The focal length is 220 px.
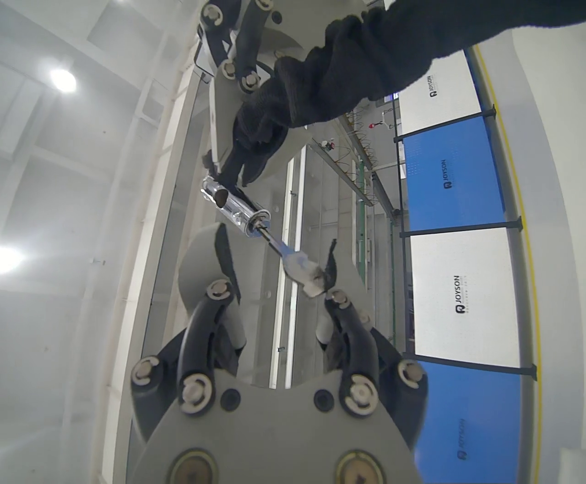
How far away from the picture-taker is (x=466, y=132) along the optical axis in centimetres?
255.1

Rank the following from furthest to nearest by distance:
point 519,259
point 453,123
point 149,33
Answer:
point 149,33 > point 453,123 > point 519,259

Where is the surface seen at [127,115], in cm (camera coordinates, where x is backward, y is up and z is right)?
(-345.9, 215.2, -252.1)

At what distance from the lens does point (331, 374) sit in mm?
66

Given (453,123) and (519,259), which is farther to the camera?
(453,123)

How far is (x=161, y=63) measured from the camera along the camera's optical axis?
3.75 m

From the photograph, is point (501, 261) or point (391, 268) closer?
point (501, 261)

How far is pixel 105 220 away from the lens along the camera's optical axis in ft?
10.95

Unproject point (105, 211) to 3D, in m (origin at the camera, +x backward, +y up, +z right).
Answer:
(-3.335, 0.535, -2.752)

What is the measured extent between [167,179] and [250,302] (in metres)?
2.87

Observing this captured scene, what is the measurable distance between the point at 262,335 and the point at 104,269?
3.06 meters

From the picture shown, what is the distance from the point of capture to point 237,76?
10.9 centimetres

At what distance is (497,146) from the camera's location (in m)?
2.33

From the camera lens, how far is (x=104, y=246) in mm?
3339

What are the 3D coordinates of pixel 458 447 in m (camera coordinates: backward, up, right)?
(-1.930, -1.994, 1.762)

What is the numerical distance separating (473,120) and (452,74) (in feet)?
2.84

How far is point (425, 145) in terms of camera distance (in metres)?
2.83

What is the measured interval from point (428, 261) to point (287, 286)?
9.134 feet

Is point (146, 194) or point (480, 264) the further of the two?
point (146, 194)

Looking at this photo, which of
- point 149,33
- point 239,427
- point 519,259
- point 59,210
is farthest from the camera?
point 149,33

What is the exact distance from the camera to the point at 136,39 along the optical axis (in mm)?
3336

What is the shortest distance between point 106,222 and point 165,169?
1277mm

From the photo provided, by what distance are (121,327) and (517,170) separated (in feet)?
17.85
